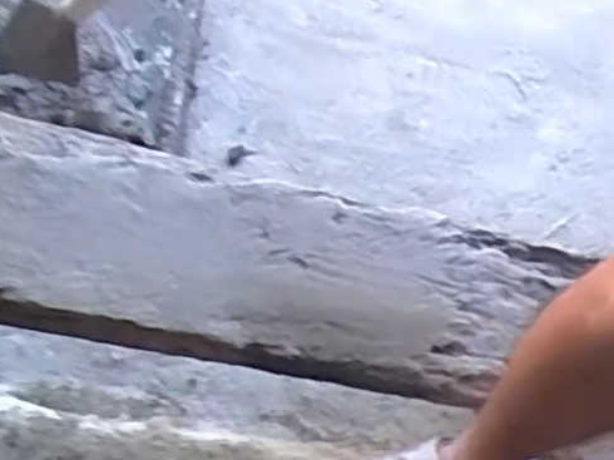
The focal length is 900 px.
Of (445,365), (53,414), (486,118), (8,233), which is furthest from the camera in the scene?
(486,118)

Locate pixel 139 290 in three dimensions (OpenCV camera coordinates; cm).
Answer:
(-15.4, 5.5, 83.3)

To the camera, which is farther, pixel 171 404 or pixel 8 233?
pixel 171 404

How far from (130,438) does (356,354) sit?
0.940 ft

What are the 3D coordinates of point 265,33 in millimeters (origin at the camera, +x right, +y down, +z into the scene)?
(-61, -285, 1294)

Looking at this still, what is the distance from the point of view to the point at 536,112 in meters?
1.210

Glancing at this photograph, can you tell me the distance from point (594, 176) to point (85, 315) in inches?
27.22

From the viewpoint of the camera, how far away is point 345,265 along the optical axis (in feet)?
2.948

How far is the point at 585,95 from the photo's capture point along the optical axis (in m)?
1.223

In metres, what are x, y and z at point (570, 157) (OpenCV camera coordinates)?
(0.351, -0.097, 1.182)

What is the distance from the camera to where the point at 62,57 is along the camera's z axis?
1.190 metres

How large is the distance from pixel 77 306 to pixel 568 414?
433 mm

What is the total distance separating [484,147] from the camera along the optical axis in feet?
3.902

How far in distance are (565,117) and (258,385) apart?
1.805ft

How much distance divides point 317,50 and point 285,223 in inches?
18.78

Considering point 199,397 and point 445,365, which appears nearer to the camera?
point 445,365

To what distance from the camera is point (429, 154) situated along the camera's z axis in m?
1.187

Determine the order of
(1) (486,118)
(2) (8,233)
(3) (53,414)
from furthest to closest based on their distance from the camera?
(1) (486,118), (3) (53,414), (2) (8,233)

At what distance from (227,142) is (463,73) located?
341 millimetres

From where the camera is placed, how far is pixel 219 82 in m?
1.255

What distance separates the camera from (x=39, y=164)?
836 millimetres

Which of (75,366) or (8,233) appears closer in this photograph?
(8,233)

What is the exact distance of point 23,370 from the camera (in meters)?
1.083
